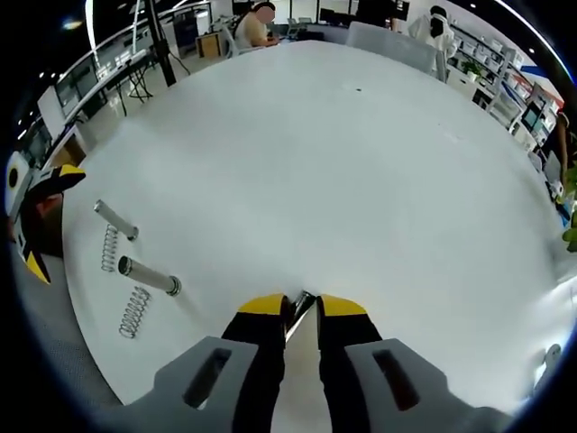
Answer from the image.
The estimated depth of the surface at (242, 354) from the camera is 5.2 cm.
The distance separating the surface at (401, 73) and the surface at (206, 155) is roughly 64.9 cm.
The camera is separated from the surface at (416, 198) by 16.5 cm.
